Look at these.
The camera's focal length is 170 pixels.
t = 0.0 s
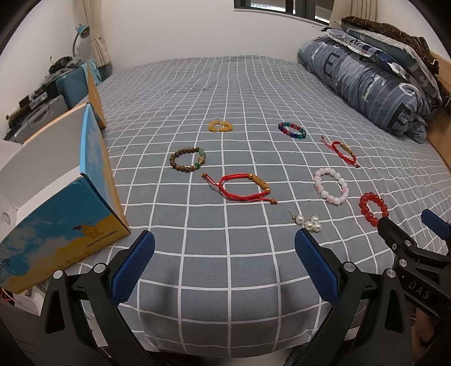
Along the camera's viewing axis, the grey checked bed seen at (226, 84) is 0.65 m out.
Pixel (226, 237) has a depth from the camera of 0.19 m.
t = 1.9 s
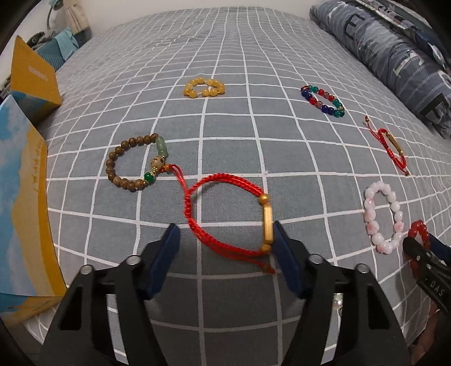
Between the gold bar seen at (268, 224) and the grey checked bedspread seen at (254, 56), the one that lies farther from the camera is the grey checked bedspread.
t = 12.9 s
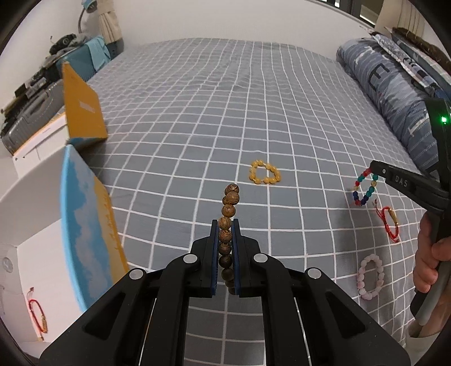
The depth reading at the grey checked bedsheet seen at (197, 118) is 0.36 m.
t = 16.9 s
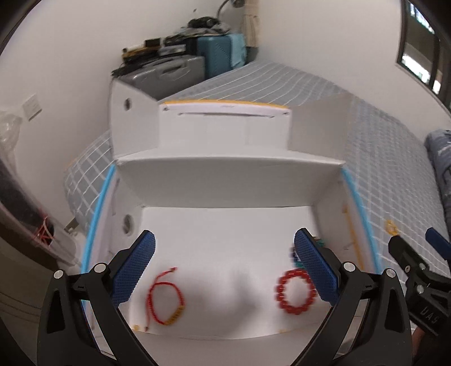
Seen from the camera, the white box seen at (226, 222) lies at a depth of 0.29 m.
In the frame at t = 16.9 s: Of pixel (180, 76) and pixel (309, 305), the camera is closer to pixel (309, 305).
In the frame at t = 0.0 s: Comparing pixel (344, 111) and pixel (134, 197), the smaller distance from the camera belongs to pixel (134, 197).
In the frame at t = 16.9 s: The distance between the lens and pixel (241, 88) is 0.71 m.
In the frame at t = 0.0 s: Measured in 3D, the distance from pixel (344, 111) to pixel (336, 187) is 0.49 m.
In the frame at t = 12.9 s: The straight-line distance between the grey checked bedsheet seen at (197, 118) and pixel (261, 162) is 0.18 m.
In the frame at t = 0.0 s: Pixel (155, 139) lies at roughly 0.34 m from the camera.
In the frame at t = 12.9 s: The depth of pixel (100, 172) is 0.27 m.
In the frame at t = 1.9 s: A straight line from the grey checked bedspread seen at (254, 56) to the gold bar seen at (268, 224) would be 0.33 m long.
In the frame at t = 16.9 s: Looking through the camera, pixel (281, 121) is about 0.42 m away.
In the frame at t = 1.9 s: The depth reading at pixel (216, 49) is 0.30 m.
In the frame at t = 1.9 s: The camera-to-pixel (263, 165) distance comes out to 0.14 m.
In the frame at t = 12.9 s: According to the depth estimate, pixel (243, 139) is 0.33 m from the camera.
